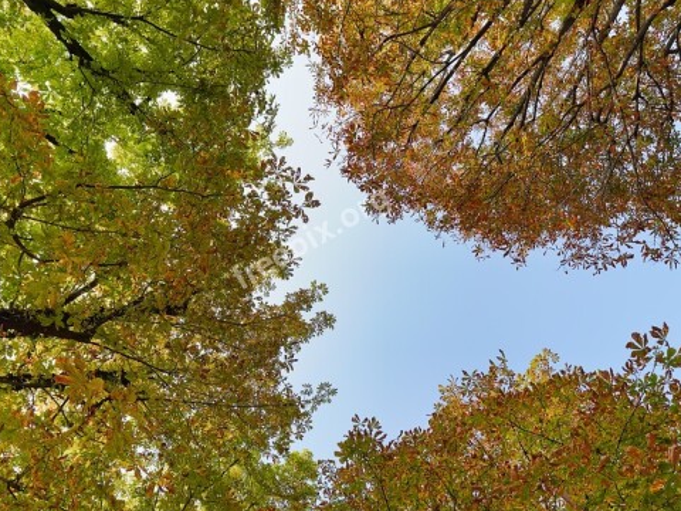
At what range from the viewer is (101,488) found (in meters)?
4.43

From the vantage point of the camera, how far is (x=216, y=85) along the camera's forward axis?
565 centimetres

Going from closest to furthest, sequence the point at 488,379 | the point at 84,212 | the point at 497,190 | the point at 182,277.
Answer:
1. the point at 84,212
2. the point at 182,277
3. the point at 488,379
4. the point at 497,190

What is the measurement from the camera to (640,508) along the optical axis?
9.85 feet

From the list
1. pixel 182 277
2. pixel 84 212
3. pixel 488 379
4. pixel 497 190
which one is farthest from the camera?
pixel 497 190

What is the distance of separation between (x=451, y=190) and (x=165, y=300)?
5.06 metres

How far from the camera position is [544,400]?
16.2ft

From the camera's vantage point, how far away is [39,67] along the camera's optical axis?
614 centimetres

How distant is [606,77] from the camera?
7.10m

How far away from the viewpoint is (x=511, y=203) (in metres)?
7.85

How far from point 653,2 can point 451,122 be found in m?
3.01

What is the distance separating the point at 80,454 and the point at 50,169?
3299 mm

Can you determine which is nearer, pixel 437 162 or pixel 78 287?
pixel 78 287

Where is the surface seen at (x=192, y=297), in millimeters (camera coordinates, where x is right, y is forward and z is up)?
(-1727, 5612, -508)

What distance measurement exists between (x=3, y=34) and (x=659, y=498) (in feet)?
27.1

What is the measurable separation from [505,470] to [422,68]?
5.74 meters

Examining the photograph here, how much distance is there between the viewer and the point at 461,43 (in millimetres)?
6450

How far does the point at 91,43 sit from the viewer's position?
6334mm

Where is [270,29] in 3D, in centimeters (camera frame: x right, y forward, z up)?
(-81, 577, 261)

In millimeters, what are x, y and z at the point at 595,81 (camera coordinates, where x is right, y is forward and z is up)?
(3847, 7301, 2591)

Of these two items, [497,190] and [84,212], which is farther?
[497,190]

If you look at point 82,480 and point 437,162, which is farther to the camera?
point 437,162

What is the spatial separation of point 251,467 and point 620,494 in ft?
15.5
